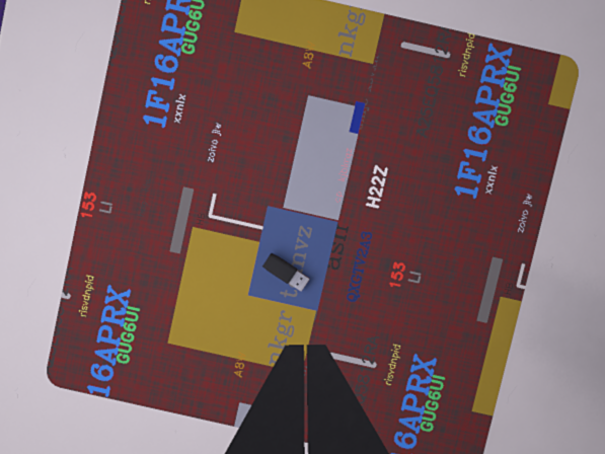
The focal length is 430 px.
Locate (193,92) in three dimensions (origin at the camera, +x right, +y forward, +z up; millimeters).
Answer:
(-86, 341, 105)

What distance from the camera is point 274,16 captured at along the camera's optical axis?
33.7 cm

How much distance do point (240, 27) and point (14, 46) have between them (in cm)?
17.8

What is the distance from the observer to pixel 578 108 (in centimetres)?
33.6

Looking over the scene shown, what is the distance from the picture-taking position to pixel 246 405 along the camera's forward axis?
0.351m

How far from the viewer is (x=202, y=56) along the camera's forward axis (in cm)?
33.9

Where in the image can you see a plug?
(285,272)

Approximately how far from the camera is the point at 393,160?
13.38 inches

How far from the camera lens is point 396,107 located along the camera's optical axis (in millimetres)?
338

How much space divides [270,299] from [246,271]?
0.029 m

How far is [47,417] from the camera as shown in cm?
35.6

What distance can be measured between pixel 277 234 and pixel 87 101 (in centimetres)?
18.2

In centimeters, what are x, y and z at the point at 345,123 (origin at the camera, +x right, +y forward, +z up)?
(3.4, 33.9, 8.2)

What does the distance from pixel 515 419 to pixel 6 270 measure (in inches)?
16.84

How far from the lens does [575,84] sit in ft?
1.097
